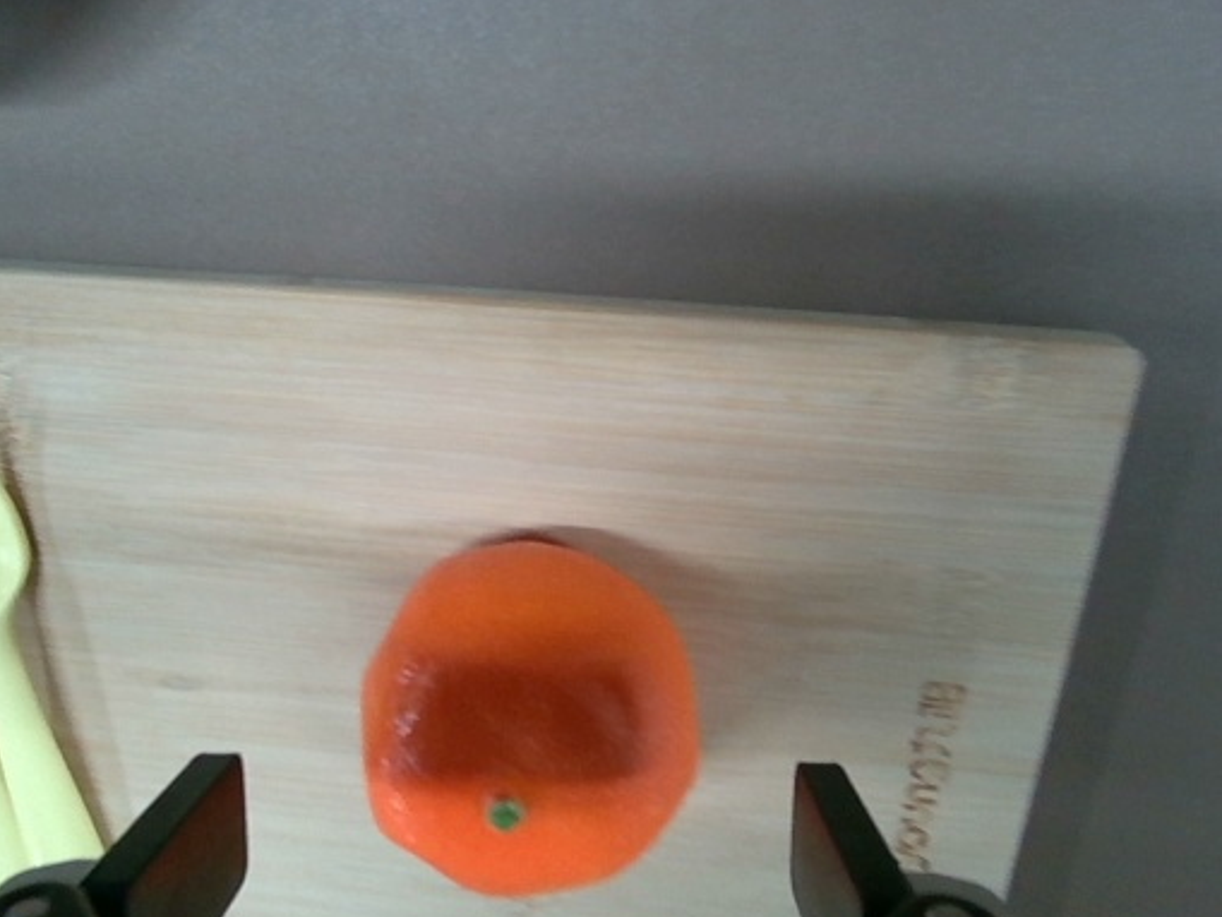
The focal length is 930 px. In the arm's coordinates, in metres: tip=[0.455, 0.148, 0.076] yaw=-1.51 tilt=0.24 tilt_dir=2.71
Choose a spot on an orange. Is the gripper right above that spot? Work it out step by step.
Orange: pixel (531, 726)
Where the gripper would land: (537, 749)
Gap right in the picture ≈ -0.001 m
Gap up in the picture ≈ 0.004 m
Picture right, in the arm's axes = (cos(yaw), sin(yaw)) = (cos(-1.51), sin(-1.51)) = (0.061, -0.998)
Picture up, in the arm's axes = (-sin(yaw), cos(yaw)) = (0.998, 0.061)
Move = gap right × picture right + gap up × picture up = -0.001 × (0.061, -0.998) + 0.004 × (0.998, 0.061) = (0.004, 0.001) m
New position = tip + move = (0.455, 0.148) + (0.004, 0.001) = (0.459, 0.149) m
Distance to move = √(0.004² + 0.001²) = 0.004 m
Lined up (within 0.02 m)? 0.004 < 0.02, so yes
